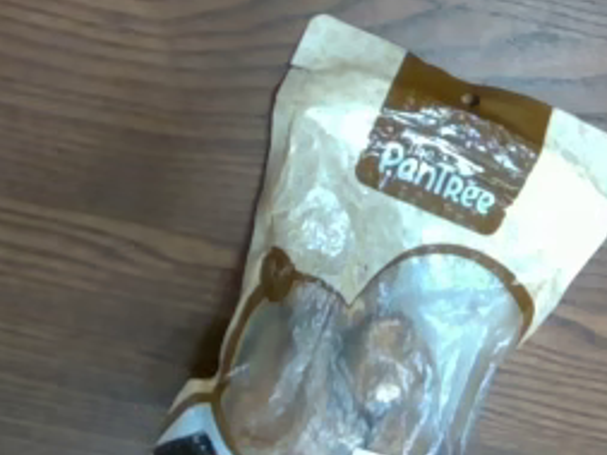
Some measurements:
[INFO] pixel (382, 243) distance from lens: 12.9 in
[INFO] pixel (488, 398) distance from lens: 14.1 in
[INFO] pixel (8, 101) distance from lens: 13.6 in
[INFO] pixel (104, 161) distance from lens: 13.7 in
